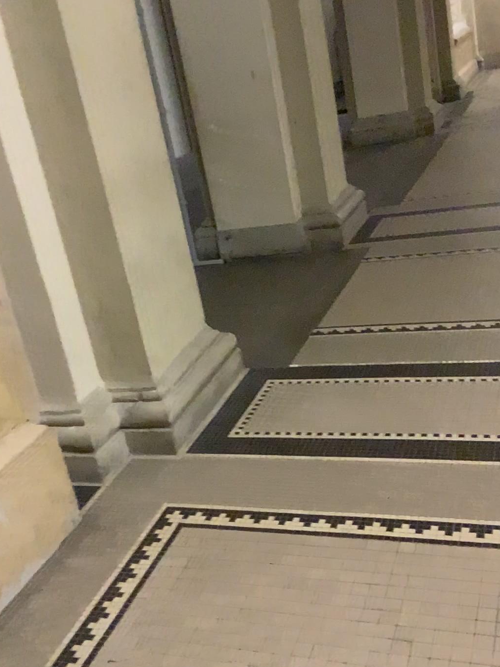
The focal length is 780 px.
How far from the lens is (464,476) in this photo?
238cm

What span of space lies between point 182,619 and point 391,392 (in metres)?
1.33

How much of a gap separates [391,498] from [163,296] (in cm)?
120

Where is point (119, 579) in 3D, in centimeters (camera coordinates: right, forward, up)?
(-37, 221, -69)

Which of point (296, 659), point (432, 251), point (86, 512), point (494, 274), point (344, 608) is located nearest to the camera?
point (296, 659)

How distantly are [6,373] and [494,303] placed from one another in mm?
2309

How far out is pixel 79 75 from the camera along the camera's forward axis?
2.52 meters

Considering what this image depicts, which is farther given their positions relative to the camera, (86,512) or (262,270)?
(262,270)

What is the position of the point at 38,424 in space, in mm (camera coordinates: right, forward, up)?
(-748, 2761, -324)

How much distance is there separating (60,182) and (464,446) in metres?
1.61

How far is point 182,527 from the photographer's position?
2412mm

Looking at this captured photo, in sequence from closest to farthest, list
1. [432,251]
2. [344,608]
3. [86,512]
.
1. [344,608]
2. [86,512]
3. [432,251]

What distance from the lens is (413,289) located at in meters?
4.07

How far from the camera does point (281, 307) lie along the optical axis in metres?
4.22

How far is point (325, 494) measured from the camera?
96.3 inches

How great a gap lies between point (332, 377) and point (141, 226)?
1003mm

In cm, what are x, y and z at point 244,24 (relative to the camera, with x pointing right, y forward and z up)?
(-3, 469, 187)

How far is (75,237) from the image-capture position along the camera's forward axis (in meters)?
2.74

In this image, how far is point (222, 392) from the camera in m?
3.20

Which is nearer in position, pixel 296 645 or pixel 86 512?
pixel 296 645

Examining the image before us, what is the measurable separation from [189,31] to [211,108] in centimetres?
48

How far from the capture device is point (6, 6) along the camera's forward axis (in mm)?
2473

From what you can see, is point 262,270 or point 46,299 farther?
point 262,270
